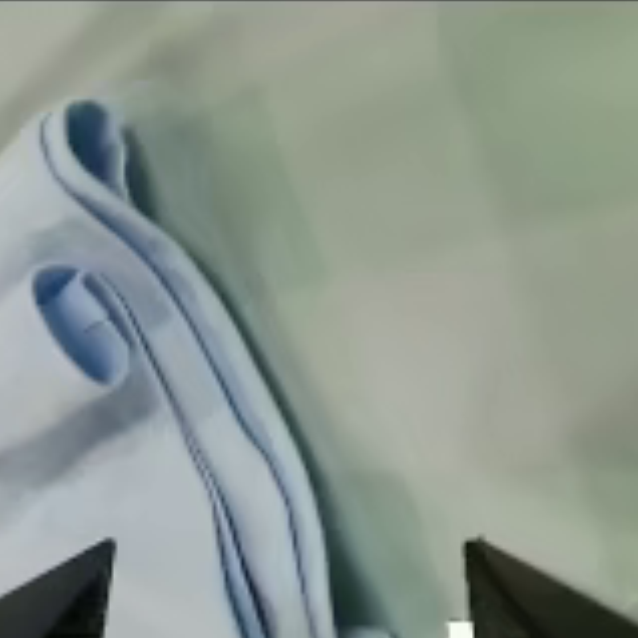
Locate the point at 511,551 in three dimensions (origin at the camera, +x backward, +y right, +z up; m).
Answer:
(-0.195, 0.041, -0.050)

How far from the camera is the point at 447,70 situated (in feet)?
0.536

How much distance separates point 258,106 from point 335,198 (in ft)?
0.081

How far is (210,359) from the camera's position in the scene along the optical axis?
0.230 meters

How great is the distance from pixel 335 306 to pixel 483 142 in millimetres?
52

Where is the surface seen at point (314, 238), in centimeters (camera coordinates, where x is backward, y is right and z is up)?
(-19.6, -0.1, 1.7)

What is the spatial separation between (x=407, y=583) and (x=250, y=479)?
47mm

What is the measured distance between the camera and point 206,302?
0.220 metres

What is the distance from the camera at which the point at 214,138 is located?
20.3 centimetres

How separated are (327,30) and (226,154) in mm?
39

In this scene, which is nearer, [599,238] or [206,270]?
[599,238]

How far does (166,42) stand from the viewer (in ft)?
0.658

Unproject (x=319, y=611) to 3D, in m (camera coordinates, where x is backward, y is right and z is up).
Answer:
(-0.231, 0.000, -0.075)

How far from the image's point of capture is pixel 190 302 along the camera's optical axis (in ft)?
0.731

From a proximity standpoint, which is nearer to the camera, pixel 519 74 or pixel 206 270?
pixel 519 74

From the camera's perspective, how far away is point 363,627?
237 mm

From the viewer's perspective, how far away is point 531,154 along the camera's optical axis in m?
0.160

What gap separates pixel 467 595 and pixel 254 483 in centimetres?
5.9

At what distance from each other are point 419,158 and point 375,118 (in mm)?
12

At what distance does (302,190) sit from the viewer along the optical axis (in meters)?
0.193
